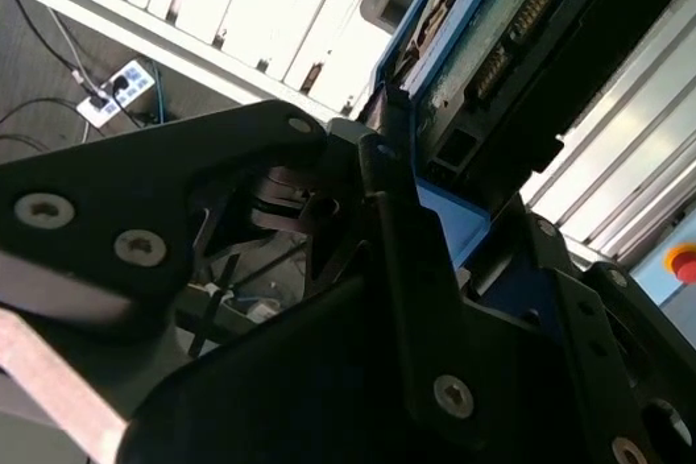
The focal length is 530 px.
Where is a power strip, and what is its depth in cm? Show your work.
Position in the image: (140, 81)
Edge pixels: (106, 82), (125, 107)
Span in the image = sqrt((125 - 106)^2 + (107 - 82)^2) = 31 px
Real span ≈ 7.6 cm
Depth = focal length * real span / span in the image = 530 * 7.6 / 31 = 129.9 cm
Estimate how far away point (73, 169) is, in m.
0.073
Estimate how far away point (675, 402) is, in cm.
9.6
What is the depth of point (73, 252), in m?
0.063
